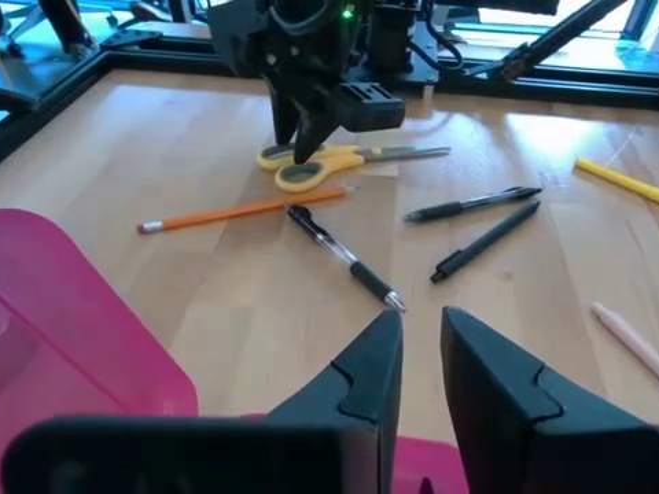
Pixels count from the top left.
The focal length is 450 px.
distance camera point (466, 368)
In centimeters, please. -> 8.0 centimetres
distance camera point (63, 126)
In centimeters, please. -> 49.2 centimetres
distance camera point (640, 287)
In centimeters, please. -> 32.0 centimetres
distance camera point (162, 338)
In centimeters, please. -> 30.4 centimetres
distance camera point (304, 238)
In centimeters, please. -> 36.5 centimetres
distance camera point (591, 246)
In centimeters, please. -> 35.2 centimetres
